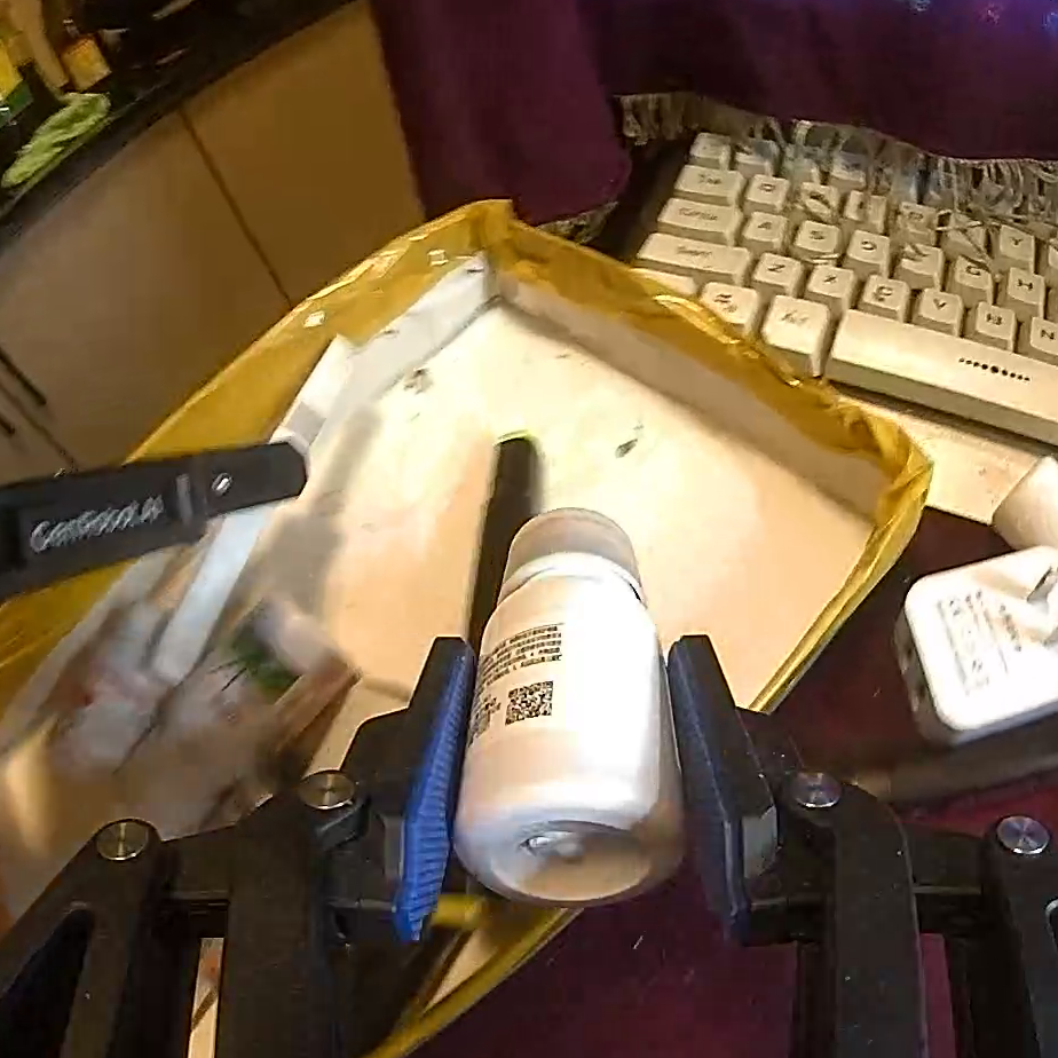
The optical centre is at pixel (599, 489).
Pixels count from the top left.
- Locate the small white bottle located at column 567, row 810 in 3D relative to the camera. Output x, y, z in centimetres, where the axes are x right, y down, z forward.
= (-0.1, 4.4, 8.5)
